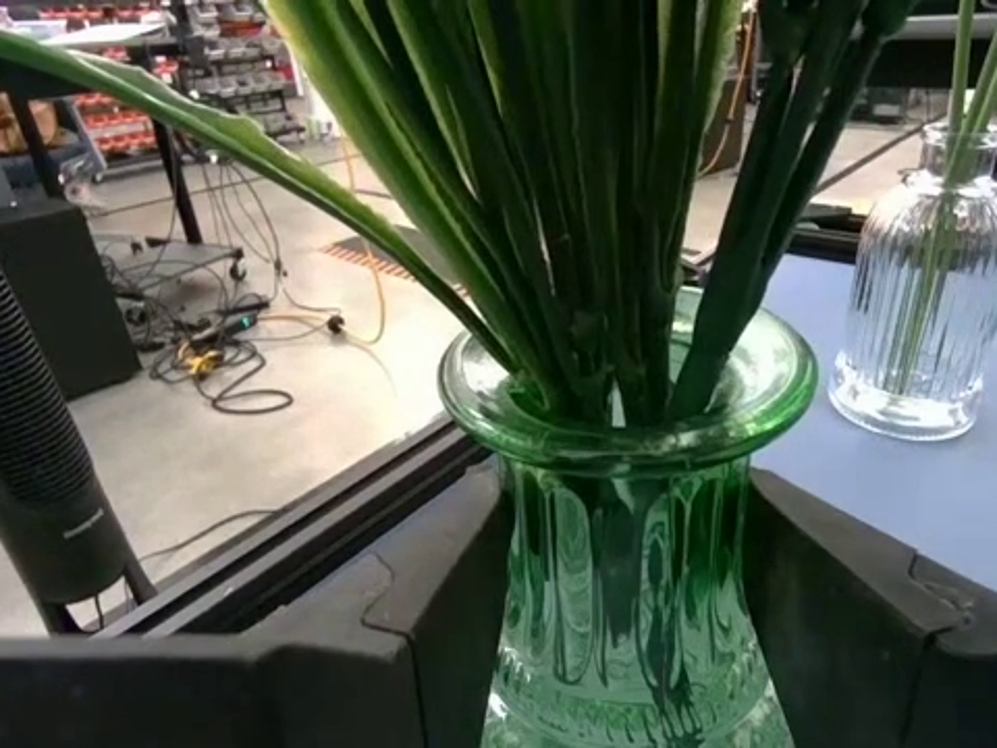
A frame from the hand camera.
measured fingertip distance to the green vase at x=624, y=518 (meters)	0.025
